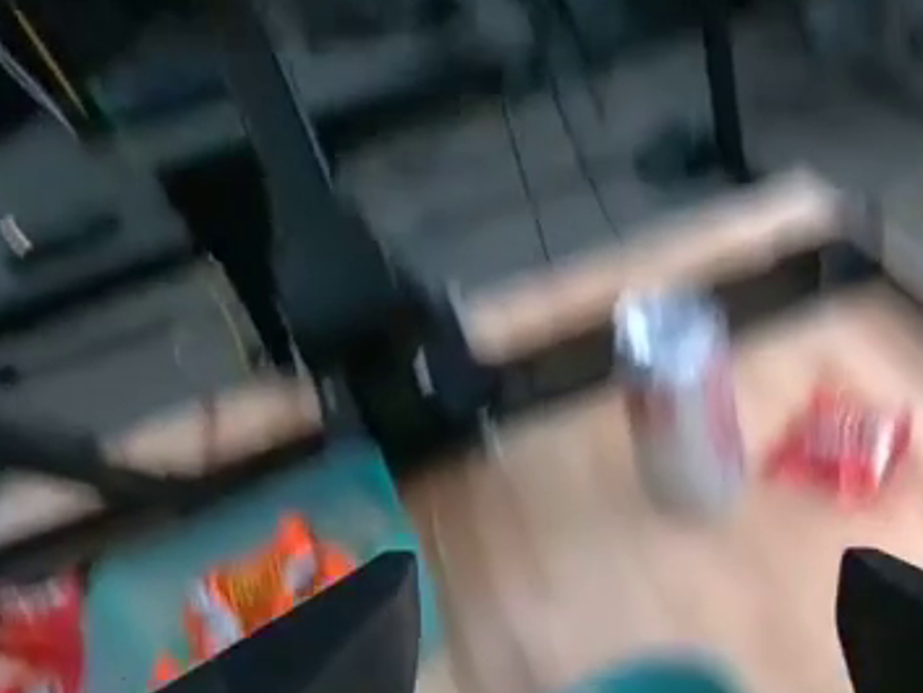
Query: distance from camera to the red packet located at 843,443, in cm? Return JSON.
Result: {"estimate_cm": 52.2}
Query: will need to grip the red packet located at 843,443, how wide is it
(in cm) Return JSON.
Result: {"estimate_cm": 7.2}
